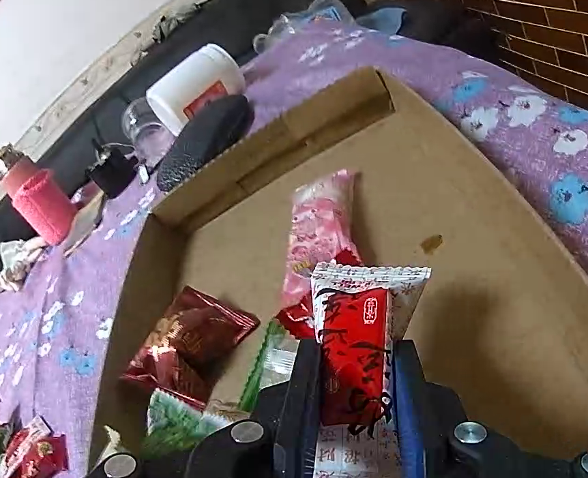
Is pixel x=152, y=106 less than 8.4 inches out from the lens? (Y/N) N
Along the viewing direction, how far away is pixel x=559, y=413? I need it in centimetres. approximately 10.4 centimetres
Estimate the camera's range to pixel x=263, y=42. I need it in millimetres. approximately 1161 millimetres
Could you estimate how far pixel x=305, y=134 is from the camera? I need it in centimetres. approximately 29.2 centimetres
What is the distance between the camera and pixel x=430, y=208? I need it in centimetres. approximately 20.0 centimetres
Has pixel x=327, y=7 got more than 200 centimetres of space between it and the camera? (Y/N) N
